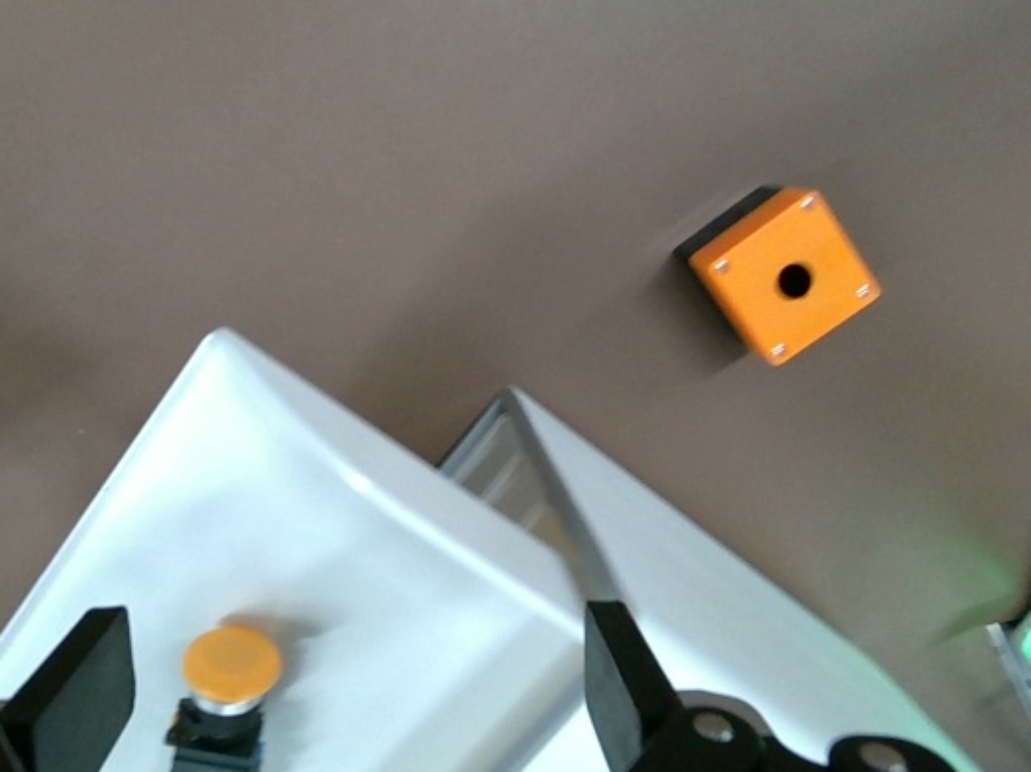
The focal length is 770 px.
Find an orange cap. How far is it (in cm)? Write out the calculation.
Location: (229, 661)
Edge pixels: (184, 664), (281, 664)
Apparent size = 281 - 184 = 97 px
Physical size ≈ 3.7 cm
Distance = focal length · physical size / apparent size = 770 · 3.7 / 97 = 29.4 cm
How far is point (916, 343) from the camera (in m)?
0.517
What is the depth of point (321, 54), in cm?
46.9
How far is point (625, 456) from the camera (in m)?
0.537
